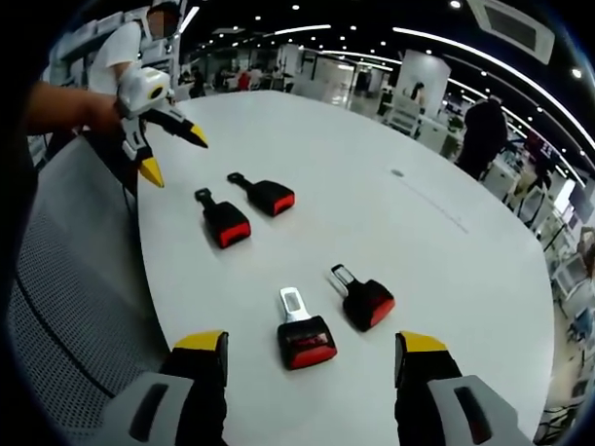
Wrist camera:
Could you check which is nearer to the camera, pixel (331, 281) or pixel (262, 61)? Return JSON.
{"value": "pixel (331, 281)"}
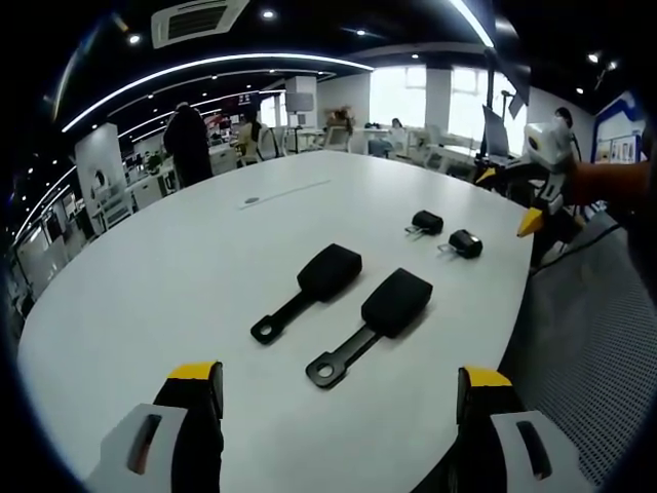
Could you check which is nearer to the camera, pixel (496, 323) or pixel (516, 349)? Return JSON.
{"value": "pixel (516, 349)"}
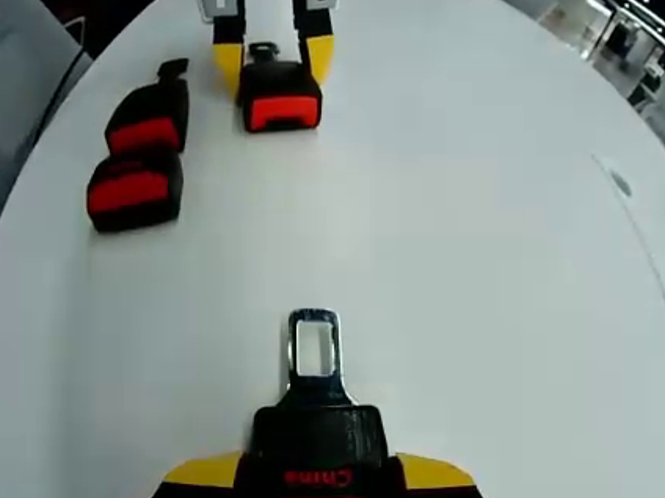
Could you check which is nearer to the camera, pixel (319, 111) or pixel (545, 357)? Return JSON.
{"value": "pixel (545, 357)"}
